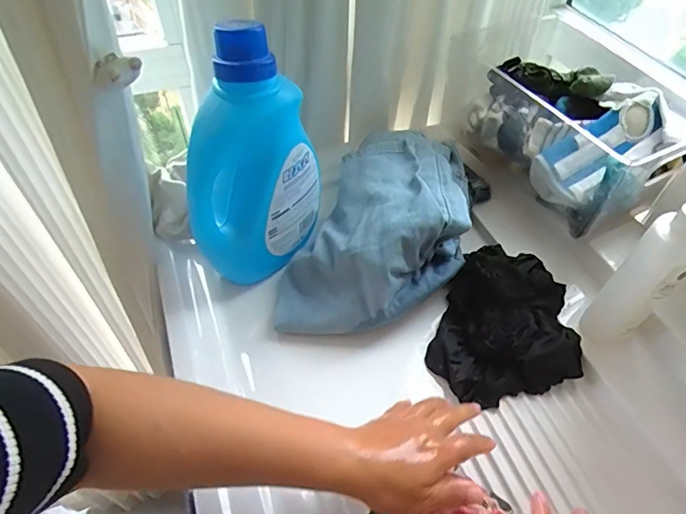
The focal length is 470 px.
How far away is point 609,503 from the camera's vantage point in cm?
46.0

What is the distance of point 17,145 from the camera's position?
537 mm

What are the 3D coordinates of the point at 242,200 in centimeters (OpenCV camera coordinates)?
(-11.1, -6.4, 53.5)

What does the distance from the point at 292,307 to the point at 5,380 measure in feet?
0.946

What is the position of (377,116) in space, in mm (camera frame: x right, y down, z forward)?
(60, -238, 787)

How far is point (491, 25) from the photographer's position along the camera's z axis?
72.1 cm

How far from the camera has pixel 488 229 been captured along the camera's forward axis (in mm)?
713

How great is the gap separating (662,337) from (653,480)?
0.501 feet

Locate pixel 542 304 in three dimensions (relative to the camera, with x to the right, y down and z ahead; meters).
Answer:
(0.238, 0.056, 0.547)

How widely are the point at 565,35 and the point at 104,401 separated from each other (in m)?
0.828

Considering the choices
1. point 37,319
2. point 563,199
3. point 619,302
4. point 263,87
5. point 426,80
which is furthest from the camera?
point 426,80

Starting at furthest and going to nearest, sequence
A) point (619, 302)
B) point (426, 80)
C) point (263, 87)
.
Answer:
point (426, 80) → point (619, 302) → point (263, 87)

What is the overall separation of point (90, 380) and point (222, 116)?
0.845 ft

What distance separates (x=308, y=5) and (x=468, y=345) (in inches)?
17.97

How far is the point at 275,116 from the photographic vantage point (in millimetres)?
484

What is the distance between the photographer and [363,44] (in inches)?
26.70

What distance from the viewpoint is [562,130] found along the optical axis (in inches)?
23.93

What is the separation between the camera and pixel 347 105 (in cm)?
76.0

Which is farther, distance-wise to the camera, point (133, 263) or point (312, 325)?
point (133, 263)

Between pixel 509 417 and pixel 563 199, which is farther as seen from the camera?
pixel 563 199

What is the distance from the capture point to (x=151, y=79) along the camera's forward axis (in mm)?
842

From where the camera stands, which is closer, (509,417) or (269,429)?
(269,429)

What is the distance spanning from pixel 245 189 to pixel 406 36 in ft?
1.123
